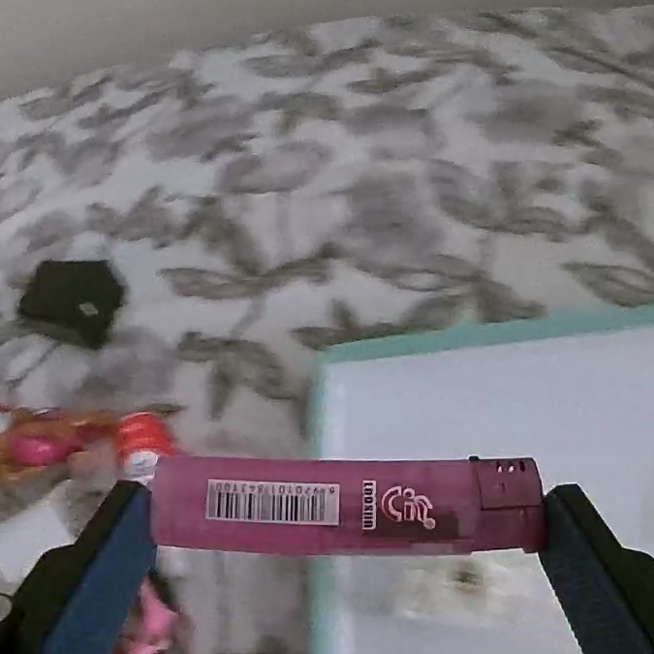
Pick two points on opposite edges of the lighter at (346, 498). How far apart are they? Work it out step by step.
Real size ~ 1.9 cm
Edges: (346, 462), (346, 554)
Size in the image = 554 - 462 = 92 px
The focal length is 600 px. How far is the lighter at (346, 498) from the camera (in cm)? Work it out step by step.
Distance = focal length * real size / size in the image = 600 * 1.9 / 92 = 12.4 cm
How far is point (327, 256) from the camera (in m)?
0.309
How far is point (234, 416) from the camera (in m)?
0.277
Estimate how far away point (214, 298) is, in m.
0.308
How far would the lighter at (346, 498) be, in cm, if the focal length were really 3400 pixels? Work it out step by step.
Distance = focal length * real size / size in the image = 3400 * 1.9 / 92 = 70.2 cm
